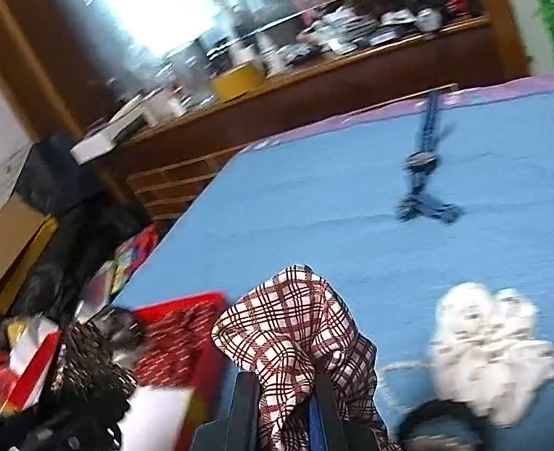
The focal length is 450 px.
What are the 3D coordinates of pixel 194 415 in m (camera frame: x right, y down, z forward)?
(-0.061, 0.139, 0.304)

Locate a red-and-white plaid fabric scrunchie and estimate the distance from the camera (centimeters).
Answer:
[300,351], 11.7 centimeters

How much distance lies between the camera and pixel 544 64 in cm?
79.5

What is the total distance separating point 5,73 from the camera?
1321mm

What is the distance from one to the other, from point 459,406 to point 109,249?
122.4 centimetres

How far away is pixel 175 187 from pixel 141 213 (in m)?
0.248

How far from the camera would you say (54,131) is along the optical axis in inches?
57.15

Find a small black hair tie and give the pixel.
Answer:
(441, 431)

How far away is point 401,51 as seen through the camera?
2.487ft

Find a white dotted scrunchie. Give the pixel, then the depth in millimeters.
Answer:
(492, 351), 229 millimeters

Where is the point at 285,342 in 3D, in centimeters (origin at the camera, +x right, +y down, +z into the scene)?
(0.2, 3.2, 11.8)

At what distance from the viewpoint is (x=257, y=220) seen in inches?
22.56

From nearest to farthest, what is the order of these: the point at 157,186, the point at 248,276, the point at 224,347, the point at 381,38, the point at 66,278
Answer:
the point at 224,347 < the point at 248,276 < the point at 381,38 < the point at 66,278 < the point at 157,186

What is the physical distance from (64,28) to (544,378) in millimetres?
1553

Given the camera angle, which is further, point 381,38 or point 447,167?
point 381,38

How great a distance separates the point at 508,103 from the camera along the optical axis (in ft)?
1.817

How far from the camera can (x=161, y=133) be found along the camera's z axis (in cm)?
111.0

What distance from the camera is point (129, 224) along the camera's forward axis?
4.461 ft

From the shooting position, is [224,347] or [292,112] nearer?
[224,347]

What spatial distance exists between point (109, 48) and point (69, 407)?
4.453 feet

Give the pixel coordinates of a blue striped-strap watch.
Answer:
(423, 176)
